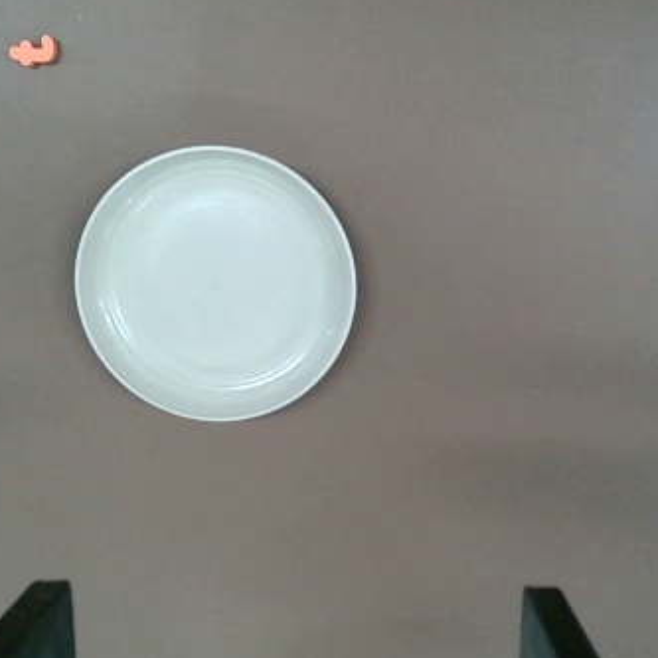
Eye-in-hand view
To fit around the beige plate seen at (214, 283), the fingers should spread 20.1 cm.
